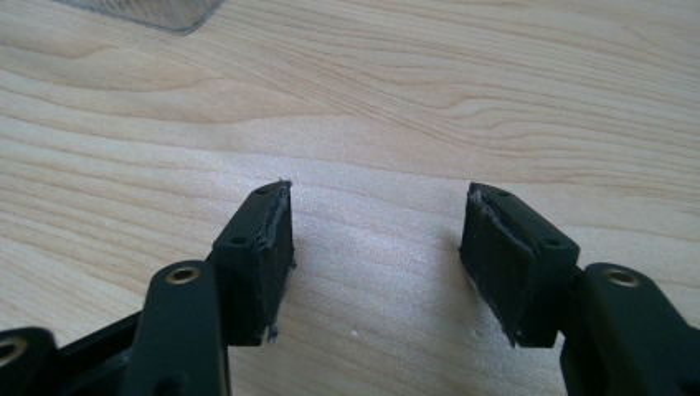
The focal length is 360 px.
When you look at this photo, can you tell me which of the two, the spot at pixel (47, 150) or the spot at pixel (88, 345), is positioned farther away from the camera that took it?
the spot at pixel (47, 150)
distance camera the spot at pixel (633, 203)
approximately 4.7 inches
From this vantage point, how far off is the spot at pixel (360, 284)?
approximately 4.1 inches
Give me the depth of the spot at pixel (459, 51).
approximately 6.0 inches
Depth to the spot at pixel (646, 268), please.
approximately 4.2 inches
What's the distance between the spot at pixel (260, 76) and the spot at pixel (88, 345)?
approximately 4.4 inches
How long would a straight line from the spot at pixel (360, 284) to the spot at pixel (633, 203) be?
approximately 3.7 inches
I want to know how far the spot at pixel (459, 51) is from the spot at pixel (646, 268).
approximately 4.1 inches
